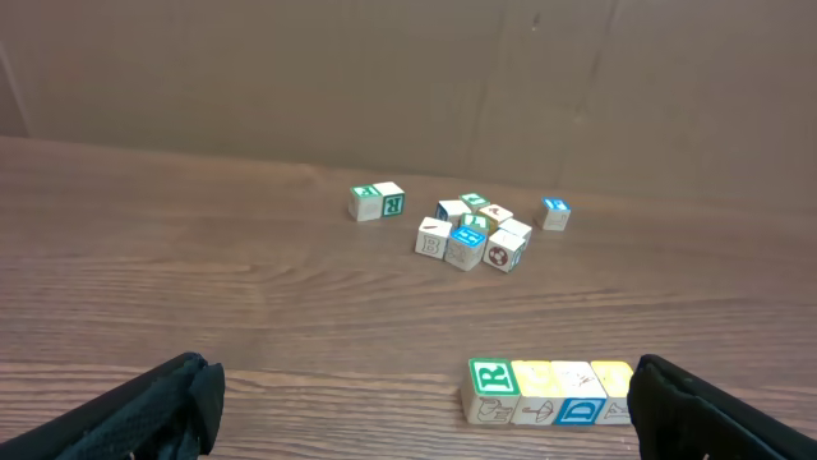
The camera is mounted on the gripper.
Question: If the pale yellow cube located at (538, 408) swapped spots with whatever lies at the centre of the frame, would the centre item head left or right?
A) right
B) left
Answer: A

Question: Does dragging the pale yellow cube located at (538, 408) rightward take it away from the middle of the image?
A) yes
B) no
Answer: A

